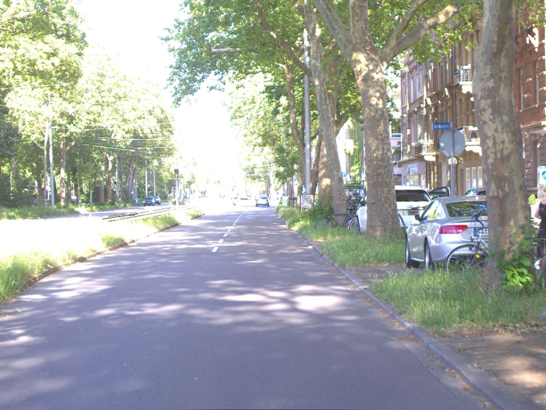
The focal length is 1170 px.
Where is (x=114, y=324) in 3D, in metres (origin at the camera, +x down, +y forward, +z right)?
(1.37, 13.52, -1.83)

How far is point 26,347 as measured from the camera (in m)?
11.5

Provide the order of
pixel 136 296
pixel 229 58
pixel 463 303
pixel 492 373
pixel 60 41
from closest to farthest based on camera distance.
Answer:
pixel 492 373 → pixel 463 303 → pixel 136 296 → pixel 229 58 → pixel 60 41

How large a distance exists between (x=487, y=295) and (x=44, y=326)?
5.01 m

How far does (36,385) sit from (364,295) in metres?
8.90

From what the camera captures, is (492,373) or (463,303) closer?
(492,373)

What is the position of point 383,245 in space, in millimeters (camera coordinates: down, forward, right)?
(899, 25916, 2435)

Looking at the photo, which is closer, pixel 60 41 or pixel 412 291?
pixel 412 291

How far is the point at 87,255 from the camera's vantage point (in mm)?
26517

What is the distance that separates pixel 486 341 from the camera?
11196mm

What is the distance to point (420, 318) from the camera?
13207 millimetres

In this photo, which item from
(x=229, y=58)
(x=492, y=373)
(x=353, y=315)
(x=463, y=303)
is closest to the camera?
(x=492, y=373)

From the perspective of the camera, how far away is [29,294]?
57.4 ft

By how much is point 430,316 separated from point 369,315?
7.31 ft

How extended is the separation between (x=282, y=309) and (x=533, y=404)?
7.58 m

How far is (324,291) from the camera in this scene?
59.6 feet

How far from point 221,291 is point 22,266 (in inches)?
128

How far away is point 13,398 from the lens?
8517mm

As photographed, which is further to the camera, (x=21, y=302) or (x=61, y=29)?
(x=61, y=29)

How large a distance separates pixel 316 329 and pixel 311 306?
277cm

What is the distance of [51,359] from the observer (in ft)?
34.7

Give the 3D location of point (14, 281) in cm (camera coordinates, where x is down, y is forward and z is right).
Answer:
(108, 1673, -371)

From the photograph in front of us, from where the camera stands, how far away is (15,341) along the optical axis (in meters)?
11.9
